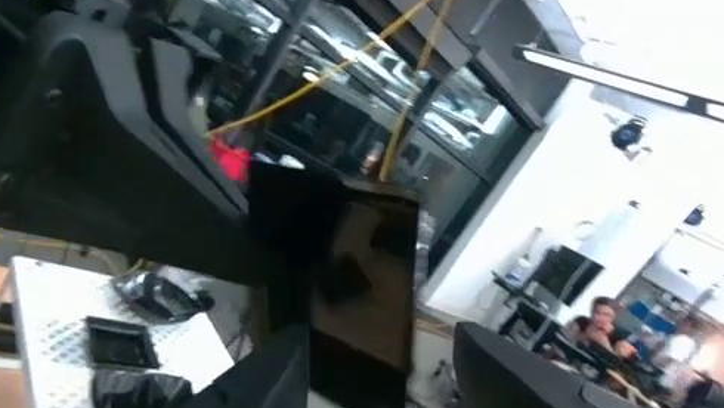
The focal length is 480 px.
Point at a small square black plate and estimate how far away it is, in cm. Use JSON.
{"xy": [118, 339], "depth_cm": 45.0}
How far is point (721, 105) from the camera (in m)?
2.29
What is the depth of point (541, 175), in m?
4.97
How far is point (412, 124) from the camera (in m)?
4.44
